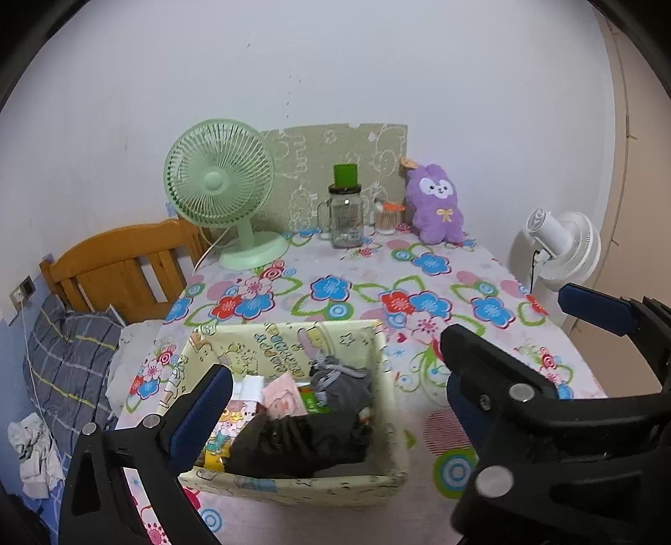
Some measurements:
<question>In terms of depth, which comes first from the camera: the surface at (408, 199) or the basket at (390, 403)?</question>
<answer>basket at (390, 403)</answer>
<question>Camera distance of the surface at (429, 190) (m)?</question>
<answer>0.561</answer>
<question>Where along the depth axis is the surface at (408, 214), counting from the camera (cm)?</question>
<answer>65.5</answer>
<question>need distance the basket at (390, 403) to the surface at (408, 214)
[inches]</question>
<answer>23.1</answer>
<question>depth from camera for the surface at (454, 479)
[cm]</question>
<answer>18.4</answer>
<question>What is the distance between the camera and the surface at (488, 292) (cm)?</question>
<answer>41.8</answer>
